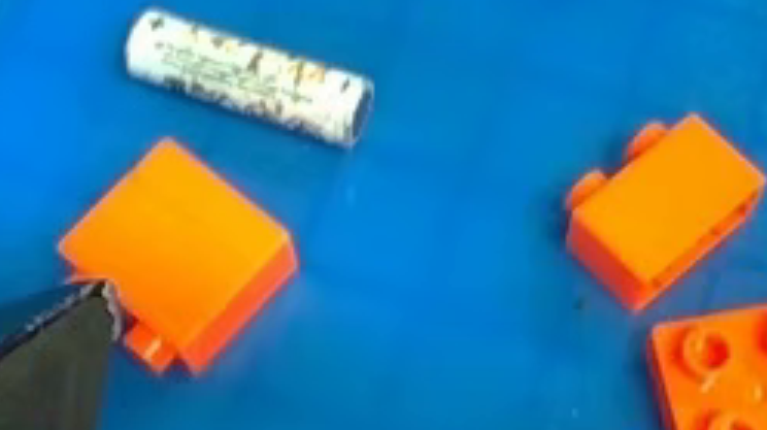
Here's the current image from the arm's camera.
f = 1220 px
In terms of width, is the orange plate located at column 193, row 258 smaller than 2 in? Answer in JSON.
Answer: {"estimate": true}
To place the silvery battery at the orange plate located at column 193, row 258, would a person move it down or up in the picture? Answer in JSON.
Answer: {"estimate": "down"}
